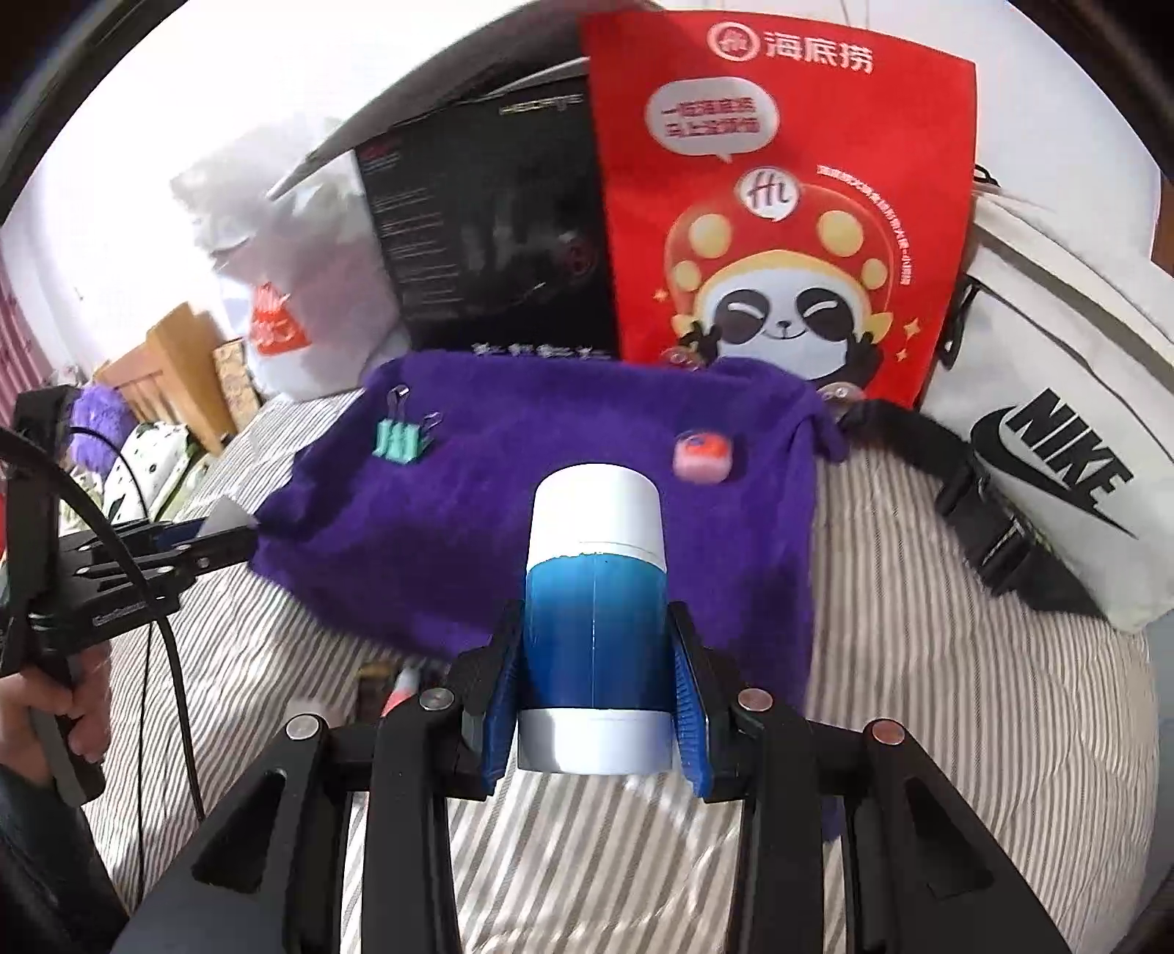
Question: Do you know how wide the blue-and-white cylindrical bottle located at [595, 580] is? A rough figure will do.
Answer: 3 centimetres

